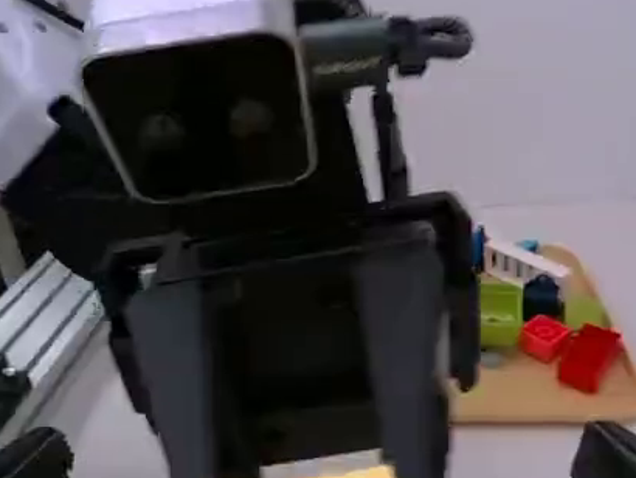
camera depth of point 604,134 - 76 cm
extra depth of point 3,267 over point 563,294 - 68 cm
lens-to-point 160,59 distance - 11 cm
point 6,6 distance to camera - 25 cm
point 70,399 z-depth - 56 cm
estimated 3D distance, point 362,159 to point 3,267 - 85 cm
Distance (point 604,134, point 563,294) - 29 cm
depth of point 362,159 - 82 cm
